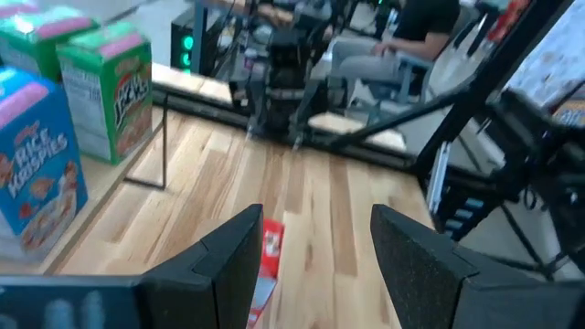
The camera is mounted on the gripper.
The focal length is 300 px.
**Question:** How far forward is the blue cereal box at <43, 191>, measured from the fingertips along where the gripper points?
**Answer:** 96 millimetres from the fingertips.

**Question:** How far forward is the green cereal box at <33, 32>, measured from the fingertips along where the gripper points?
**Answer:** 165 millimetres from the fingertips.

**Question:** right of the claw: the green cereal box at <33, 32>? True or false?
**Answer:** False

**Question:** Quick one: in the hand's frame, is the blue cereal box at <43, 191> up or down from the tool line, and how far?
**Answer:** The gripper should go 34 millimetres down.

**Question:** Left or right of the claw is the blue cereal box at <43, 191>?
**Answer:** Going by the photo, left.

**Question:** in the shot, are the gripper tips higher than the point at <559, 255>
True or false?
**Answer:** True.

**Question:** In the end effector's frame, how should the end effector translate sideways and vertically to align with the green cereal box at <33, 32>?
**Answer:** Shift 224 millimetres left and 77 millimetres up.

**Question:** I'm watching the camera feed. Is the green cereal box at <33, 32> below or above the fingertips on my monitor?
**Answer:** The green cereal box at <33, 32> appears above the fingertips in the picture.

